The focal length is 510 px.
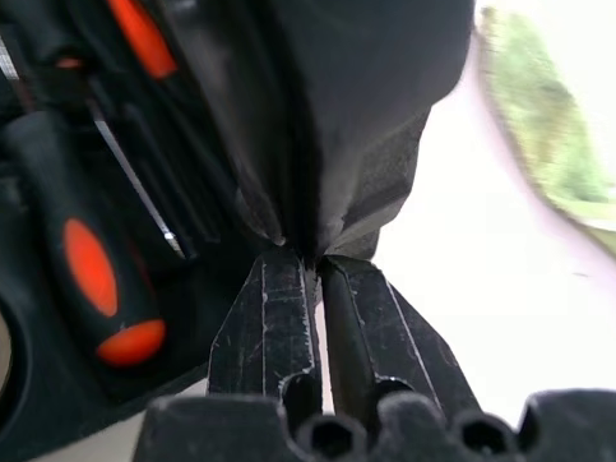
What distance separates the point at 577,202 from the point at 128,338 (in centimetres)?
25.7

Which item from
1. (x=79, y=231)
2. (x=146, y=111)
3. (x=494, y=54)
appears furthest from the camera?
(x=494, y=54)

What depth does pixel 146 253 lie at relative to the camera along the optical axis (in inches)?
6.24

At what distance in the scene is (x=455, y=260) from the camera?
0.776 ft

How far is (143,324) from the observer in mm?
137

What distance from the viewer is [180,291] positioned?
15.9 cm

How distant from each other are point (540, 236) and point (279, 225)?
0.727 feet

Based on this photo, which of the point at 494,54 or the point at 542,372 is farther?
the point at 494,54

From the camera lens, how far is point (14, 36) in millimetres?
171

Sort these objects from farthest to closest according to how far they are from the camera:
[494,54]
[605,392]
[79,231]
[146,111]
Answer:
[494,54] → [146,111] → [79,231] → [605,392]

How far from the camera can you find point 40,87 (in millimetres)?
167

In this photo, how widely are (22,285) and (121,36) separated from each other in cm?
10.2

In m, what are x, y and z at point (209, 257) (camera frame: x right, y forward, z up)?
(-0.033, 0.167, -0.009)

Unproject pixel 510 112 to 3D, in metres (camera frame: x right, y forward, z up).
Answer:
(0.113, 0.291, 0.066)

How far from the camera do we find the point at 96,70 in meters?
0.18

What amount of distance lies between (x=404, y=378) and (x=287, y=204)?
4.0 cm

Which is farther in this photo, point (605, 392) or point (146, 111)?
point (146, 111)

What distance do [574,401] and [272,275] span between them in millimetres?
48

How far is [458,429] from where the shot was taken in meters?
0.06

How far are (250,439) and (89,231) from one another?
10.5cm

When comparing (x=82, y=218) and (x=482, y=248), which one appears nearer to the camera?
(x=82, y=218)

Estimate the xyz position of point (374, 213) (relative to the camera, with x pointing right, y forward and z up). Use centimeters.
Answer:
(1.4, 10.8, 0.4)

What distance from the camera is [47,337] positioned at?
0.13m
